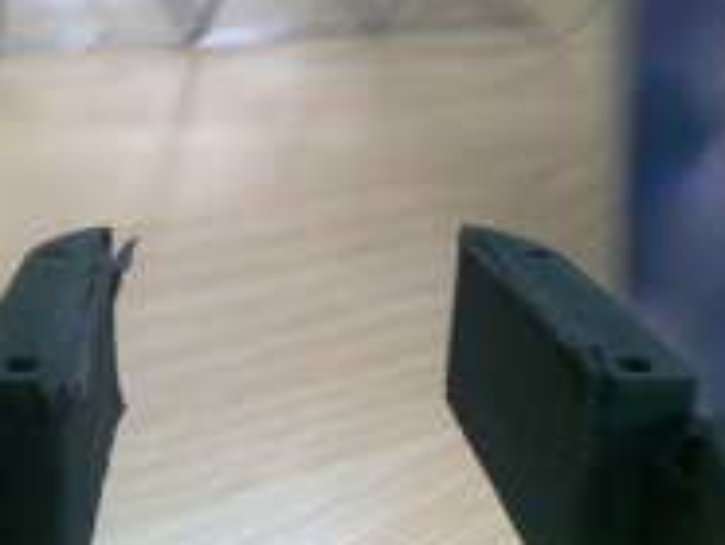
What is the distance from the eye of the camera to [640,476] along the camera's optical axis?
6.9cm

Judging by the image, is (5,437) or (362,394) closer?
(5,437)

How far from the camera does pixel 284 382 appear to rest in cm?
21.1

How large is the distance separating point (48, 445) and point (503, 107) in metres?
0.286

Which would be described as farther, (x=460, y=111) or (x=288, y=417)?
(x=460, y=111)

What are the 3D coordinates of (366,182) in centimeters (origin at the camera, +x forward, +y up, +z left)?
(27.5, 2.9, 0.0)

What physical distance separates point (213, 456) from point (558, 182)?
17.4cm

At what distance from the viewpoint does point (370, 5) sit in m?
0.354

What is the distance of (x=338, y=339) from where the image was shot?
22.6 cm

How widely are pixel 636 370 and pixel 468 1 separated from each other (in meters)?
0.339

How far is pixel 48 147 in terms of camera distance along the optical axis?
0.234m

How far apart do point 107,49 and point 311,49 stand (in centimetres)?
7.9

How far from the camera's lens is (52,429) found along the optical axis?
0.231ft

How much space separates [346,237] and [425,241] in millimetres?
26

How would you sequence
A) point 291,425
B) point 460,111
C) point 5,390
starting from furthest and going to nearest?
point 460,111 → point 291,425 → point 5,390

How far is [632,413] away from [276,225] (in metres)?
0.185

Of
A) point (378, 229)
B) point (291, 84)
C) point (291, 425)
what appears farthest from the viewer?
point (291, 84)

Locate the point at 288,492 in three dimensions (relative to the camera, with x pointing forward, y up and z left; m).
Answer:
(0.192, -0.049, 0.017)

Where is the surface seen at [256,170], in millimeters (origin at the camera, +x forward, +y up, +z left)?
(259, 31, 33)

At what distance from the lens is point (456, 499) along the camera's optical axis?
0.208 m

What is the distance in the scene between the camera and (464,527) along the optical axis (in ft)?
0.668

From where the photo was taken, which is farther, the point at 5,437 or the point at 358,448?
the point at 358,448

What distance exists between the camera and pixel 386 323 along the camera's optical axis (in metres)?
0.236
